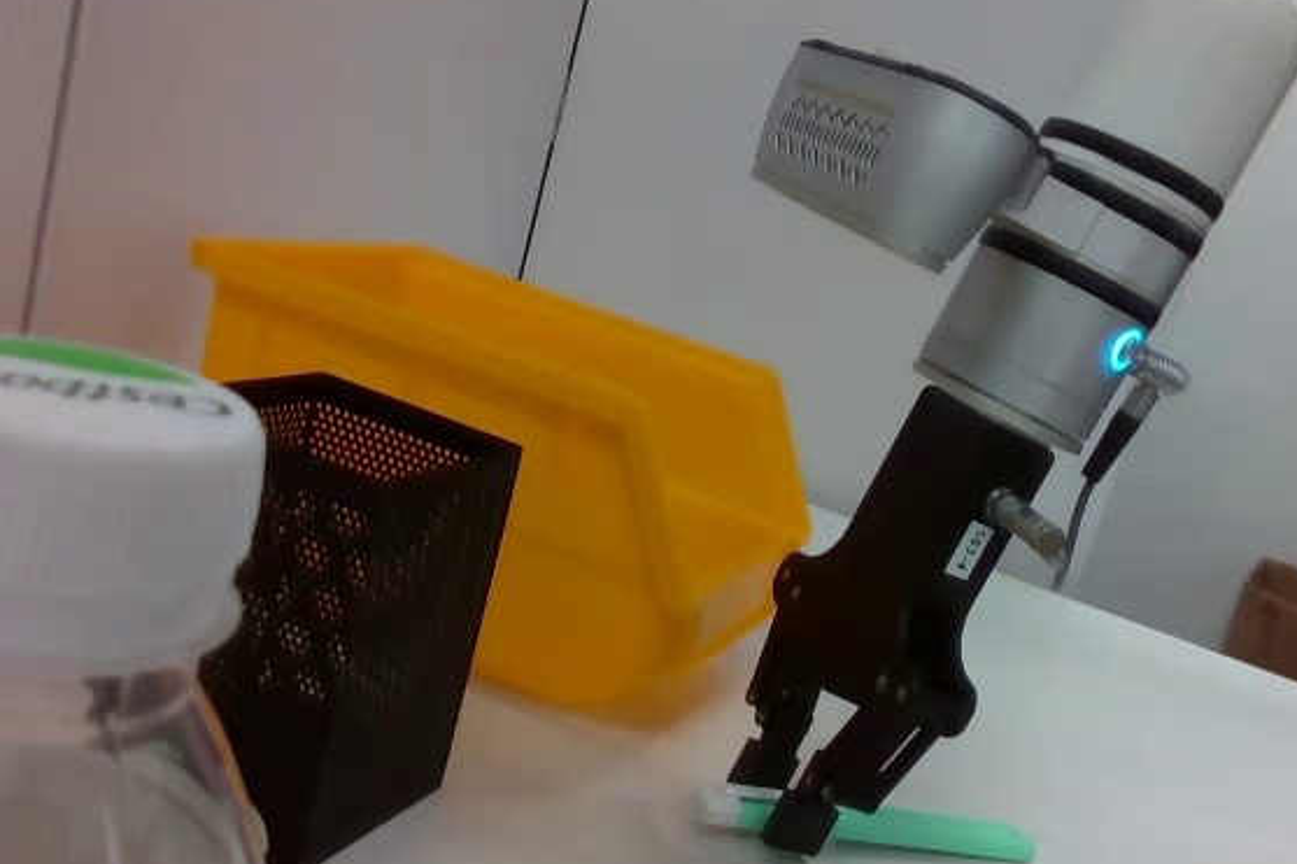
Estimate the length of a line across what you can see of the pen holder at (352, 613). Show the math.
Physical size ≈ 13.1 cm
Edges: (327, 857), (379, 395)
Size in the image = √((379 − 327)² + (857 − 395)²) = 465 px
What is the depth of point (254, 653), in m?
0.35
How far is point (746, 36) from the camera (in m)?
0.85
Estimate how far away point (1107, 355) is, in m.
0.38
